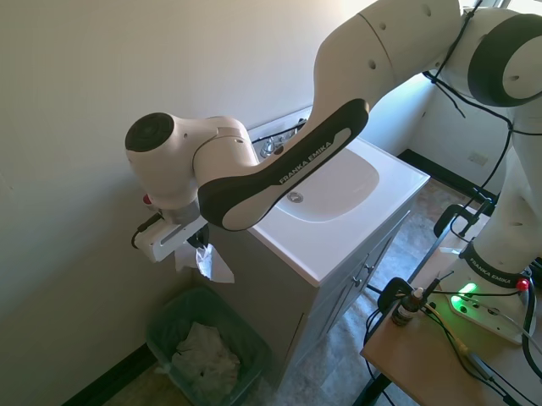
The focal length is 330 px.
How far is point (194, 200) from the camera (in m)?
0.53
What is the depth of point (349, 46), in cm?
39.8
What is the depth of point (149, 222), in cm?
54.7
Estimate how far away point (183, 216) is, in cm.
54.2
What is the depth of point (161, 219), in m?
0.56
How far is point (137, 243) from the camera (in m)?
0.56
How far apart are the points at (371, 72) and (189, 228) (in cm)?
40.3
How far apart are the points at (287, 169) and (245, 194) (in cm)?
6.2
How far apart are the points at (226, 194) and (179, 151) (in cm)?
9.4
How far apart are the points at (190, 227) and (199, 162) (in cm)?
18.7
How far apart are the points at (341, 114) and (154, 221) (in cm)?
34.6
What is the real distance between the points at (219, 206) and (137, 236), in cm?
20.3
